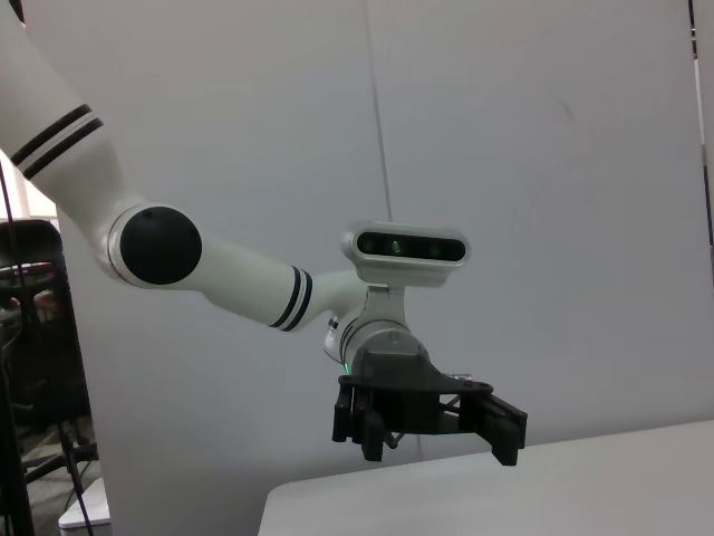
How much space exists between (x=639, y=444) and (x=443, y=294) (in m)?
0.322

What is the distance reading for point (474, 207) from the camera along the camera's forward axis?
36.17 inches

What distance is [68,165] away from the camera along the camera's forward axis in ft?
1.588

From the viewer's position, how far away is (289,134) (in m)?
0.888

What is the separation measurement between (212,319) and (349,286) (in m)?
0.348

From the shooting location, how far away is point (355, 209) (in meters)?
0.905

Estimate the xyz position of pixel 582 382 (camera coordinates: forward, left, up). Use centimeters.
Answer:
(95.6, -30.7, -15.9)

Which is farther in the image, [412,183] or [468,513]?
[412,183]

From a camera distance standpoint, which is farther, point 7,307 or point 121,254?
point 7,307

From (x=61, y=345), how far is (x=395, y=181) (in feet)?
7.760

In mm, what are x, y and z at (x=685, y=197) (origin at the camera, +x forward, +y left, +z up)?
(940, -442, 100)

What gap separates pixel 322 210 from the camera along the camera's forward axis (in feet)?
2.959

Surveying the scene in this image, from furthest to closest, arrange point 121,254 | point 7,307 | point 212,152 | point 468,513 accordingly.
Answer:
point 7,307
point 212,152
point 468,513
point 121,254

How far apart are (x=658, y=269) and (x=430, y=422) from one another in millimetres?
614

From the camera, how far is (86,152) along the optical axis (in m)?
0.488

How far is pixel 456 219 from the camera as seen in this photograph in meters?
0.918

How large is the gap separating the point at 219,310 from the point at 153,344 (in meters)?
0.096

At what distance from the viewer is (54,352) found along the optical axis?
2.831 m

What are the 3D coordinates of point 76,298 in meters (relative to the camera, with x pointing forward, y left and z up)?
(0.883, 0.374, -0.038)

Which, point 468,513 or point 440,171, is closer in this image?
point 468,513

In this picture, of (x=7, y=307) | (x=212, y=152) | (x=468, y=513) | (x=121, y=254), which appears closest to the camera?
(x=121, y=254)

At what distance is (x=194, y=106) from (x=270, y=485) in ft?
1.695

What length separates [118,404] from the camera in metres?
0.903
